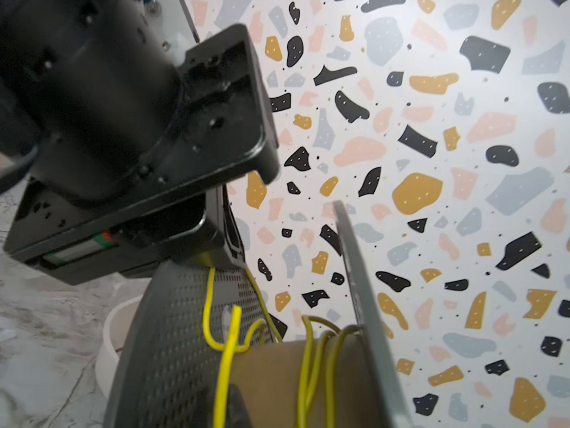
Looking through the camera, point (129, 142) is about 7.9 centimetres away.
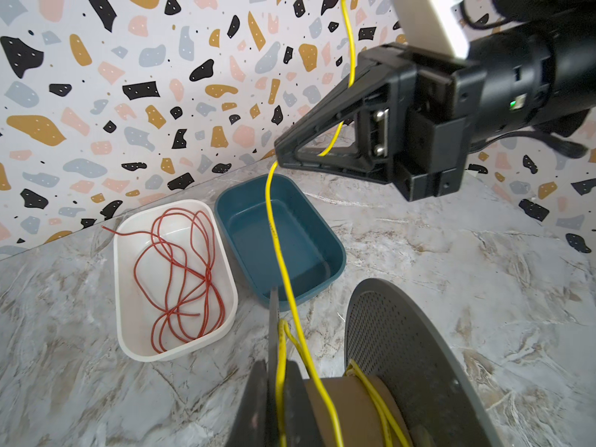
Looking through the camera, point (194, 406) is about 32.5 centimetres away.
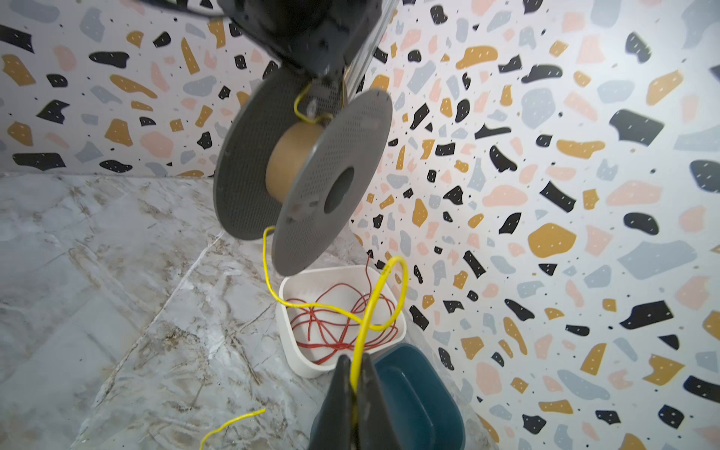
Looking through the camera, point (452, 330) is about 57.2 centimetres away.
